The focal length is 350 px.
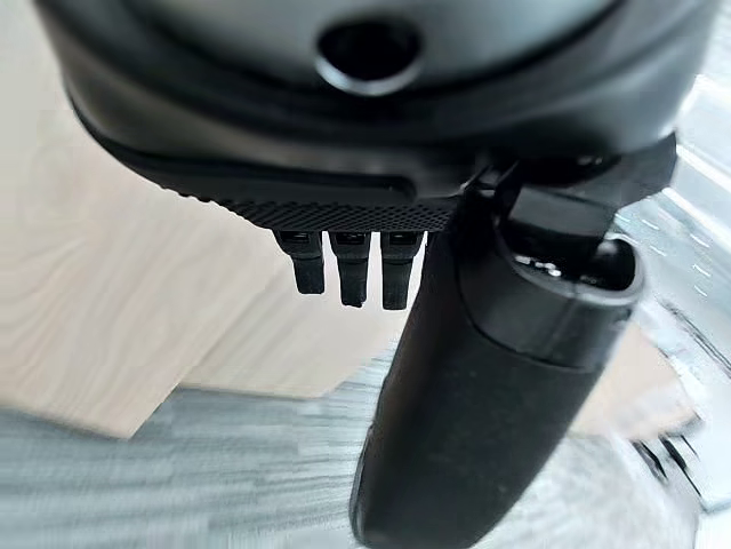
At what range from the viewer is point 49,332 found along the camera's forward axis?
0.46 metres

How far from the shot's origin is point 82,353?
0.50 m

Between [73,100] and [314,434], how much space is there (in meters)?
0.89

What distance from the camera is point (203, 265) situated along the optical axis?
461 millimetres

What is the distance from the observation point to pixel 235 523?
2.083ft

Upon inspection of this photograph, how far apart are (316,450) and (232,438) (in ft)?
0.68

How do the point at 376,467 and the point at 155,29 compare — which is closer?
the point at 155,29

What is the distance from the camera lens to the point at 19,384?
1.612 ft

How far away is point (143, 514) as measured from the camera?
21.41 inches

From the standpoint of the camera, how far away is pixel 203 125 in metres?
0.05

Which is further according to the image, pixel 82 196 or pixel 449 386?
pixel 82 196

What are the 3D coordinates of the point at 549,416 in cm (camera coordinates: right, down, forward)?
(3.0, 2.3, 6.2)

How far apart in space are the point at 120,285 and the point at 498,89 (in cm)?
52.5

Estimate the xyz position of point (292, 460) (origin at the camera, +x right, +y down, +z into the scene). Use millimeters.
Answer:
(-198, 387, 782)

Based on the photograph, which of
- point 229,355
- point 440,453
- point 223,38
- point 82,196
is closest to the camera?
point 223,38

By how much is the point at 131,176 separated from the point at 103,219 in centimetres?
6.1

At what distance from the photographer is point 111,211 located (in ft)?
1.21

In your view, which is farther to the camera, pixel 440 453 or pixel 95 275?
pixel 95 275

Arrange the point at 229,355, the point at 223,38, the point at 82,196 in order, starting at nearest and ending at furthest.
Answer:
1. the point at 223,38
2. the point at 82,196
3. the point at 229,355

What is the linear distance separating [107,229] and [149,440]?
407mm

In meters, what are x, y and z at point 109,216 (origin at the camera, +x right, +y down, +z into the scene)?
(-0.290, -0.076, 0.370)

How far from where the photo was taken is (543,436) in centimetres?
6.4

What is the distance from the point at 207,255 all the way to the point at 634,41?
0.48m
